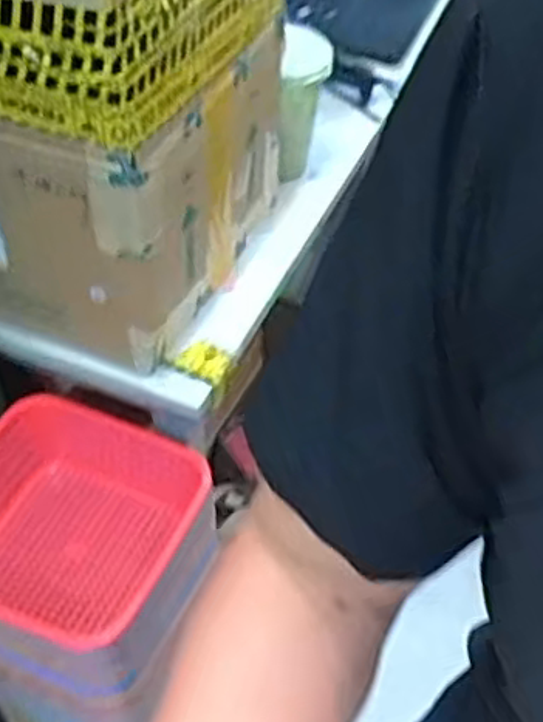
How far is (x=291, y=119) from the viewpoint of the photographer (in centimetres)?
95.8

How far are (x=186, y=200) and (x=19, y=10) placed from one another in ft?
0.692

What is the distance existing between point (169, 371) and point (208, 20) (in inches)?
11.76

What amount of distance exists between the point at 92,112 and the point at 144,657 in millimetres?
497

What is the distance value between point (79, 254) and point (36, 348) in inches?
5.59

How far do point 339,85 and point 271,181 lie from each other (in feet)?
0.819

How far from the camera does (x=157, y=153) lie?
0.688 m

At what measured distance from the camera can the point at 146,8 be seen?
619 millimetres

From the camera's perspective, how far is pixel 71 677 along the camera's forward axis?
0.818 m

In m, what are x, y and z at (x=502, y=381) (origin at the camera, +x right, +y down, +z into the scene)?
(0.057, 0.005, 0.217)

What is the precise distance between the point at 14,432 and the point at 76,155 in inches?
12.70

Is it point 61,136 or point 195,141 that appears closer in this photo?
point 61,136

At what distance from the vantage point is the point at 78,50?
23.99 inches

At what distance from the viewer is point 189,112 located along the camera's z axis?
717mm

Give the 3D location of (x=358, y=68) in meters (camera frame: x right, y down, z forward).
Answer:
(0.113, -0.371, 1.177)

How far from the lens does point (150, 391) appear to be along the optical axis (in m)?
0.827

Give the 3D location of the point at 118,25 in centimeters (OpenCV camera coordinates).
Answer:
(-9.6, -21.1, 59.6)

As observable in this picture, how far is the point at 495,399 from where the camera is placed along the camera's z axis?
0.224 m

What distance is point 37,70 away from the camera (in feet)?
2.060
